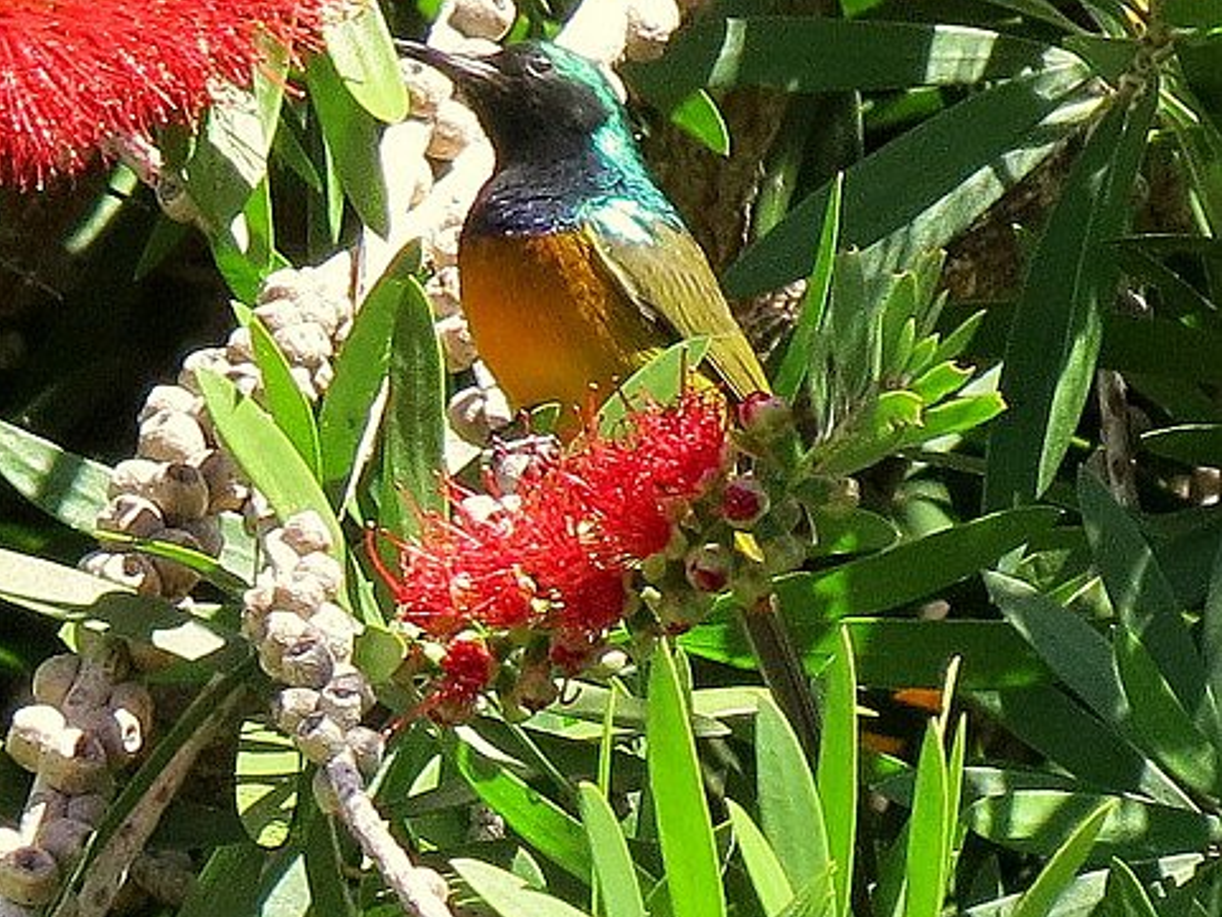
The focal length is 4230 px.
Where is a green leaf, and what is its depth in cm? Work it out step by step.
Location: (1063, 306)
Edges: (1002, 504), (1129, 97)
Apparent span = √((1129 − 1002)² + (504 − 97)²) = 426 px
Actual span ≈ 6.4 cm
Distance from the camera = focal length × actual span / apparent span = 4230 × 6.4 / 426 = 63.5 cm
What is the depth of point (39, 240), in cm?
79.2
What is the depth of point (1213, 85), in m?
0.646
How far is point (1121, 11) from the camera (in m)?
0.654
